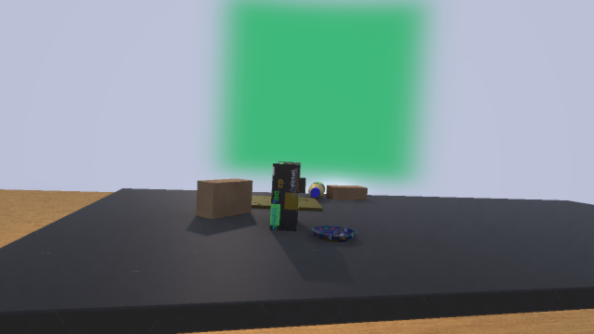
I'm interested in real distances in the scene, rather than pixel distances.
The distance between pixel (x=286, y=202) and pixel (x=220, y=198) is 6.4 inches.
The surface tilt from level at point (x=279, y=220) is 90°.
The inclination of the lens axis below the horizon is 3°.
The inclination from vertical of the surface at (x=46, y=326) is 0°.
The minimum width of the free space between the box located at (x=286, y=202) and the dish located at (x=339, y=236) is 1.3 inches.
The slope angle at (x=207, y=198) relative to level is 90°.
